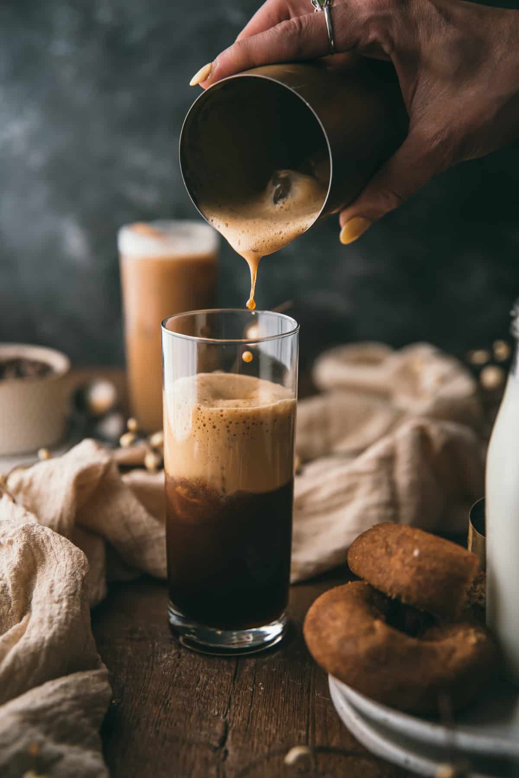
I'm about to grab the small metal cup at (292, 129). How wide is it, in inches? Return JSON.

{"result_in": 2.8}

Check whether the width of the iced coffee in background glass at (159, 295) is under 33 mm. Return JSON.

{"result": false}

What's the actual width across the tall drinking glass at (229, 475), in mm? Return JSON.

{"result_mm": 55}

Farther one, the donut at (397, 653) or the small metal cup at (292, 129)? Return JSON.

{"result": "small metal cup"}

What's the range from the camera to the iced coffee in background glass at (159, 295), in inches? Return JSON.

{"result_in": 29.9}

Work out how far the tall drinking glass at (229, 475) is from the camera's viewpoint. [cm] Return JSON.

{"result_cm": 49.2}

